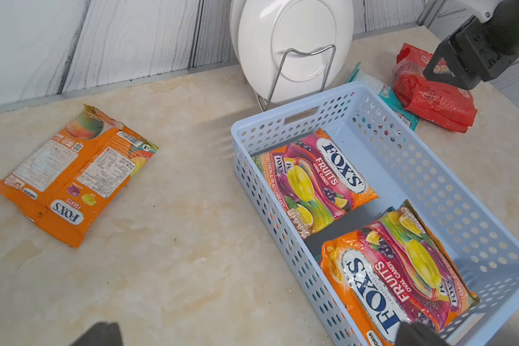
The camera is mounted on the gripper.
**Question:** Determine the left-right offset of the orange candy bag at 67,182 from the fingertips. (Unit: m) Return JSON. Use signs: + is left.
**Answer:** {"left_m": 0.232}

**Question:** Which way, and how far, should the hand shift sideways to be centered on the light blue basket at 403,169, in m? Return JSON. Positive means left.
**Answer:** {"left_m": -0.239}

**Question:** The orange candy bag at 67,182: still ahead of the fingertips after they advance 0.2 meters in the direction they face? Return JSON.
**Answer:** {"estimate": true}

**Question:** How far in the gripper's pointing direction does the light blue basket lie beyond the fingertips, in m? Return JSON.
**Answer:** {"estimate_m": 0.343}

